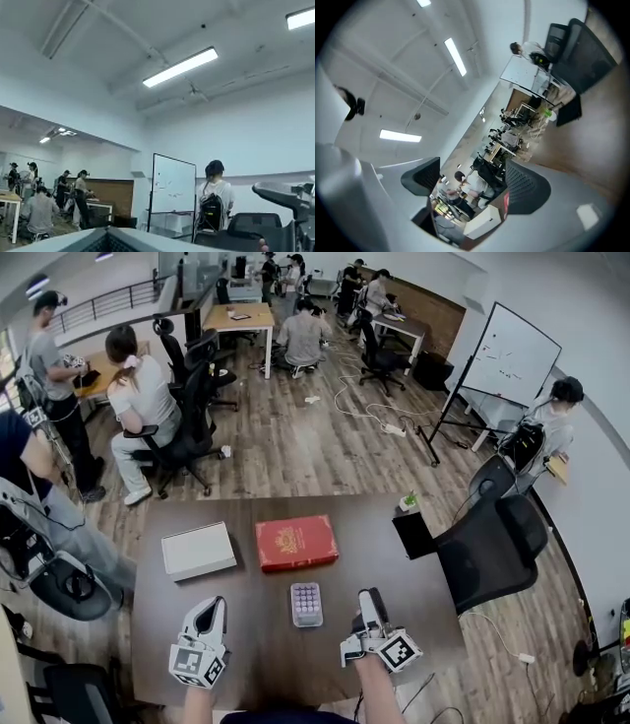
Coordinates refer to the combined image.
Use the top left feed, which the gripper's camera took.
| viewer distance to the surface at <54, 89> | 2.6 metres |
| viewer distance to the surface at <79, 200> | 2.5 metres |
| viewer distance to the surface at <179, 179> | 2.8 metres |
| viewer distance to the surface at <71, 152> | 4.9 metres |
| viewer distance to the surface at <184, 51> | 2.9 metres |
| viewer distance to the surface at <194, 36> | 2.6 metres |
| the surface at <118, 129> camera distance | 3.7 metres |
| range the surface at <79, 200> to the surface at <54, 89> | 2.1 metres |
